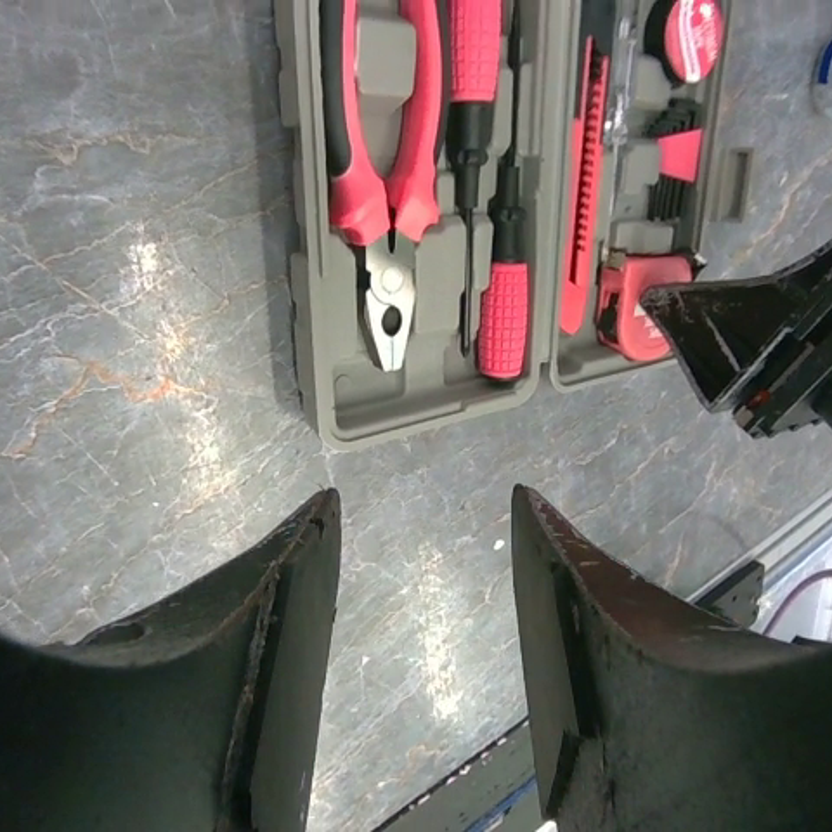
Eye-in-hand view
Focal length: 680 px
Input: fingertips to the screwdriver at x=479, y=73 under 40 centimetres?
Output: Yes
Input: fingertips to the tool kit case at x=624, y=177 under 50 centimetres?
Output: Yes
